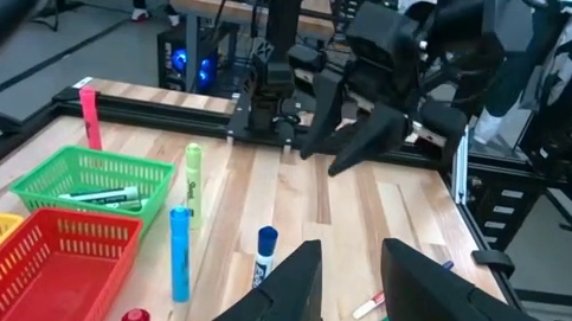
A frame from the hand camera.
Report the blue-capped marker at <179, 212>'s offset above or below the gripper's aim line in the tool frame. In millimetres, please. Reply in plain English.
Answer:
The gripper's vertical error to the blue-capped marker at <179, 212>, expressed in its own frame, is 83 mm down.
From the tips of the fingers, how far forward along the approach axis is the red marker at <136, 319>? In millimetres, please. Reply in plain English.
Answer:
The along-axis distance from the fingertips to the red marker at <136, 319> works out to 115 mm.
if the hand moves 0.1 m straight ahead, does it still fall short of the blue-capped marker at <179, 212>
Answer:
Yes.
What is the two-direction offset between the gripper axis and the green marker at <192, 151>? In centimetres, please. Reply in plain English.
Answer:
The alignment correction needed for the green marker at <192, 151> in the end effector's frame is 16.1 cm left and 5.3 cm down.
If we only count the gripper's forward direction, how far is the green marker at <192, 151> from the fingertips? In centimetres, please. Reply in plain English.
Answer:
The axial distance from the jaws to the green marker at <192, 151> is 34.1 cm.
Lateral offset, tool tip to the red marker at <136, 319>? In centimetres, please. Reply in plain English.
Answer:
Relative to the jaws, the side-to-side position of the red marker at <136, 319> is 13.4 cm left.
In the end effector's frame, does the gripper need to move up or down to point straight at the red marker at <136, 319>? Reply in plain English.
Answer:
In the tool frame, the vertical direction toward the red marker at <136, 319> is down.
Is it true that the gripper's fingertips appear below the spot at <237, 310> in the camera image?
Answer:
No.
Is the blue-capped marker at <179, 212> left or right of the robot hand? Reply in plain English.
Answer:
Compared with the jaws, the blue-capped marker at <179, 212> is off to the left.
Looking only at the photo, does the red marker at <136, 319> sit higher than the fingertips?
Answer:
No.
